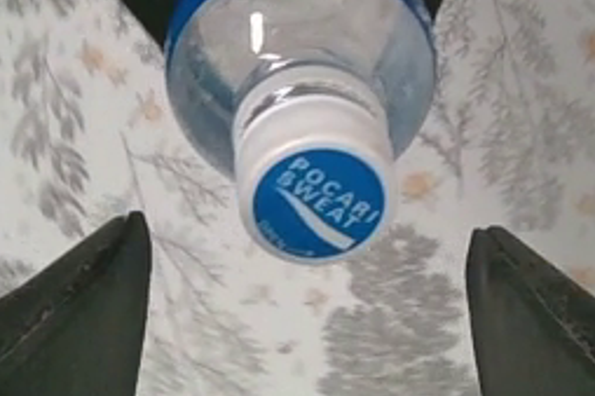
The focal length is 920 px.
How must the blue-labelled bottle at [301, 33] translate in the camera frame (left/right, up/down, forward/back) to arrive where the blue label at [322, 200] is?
4mm right, 33mm down and 24mm back
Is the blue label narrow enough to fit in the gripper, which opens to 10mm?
no
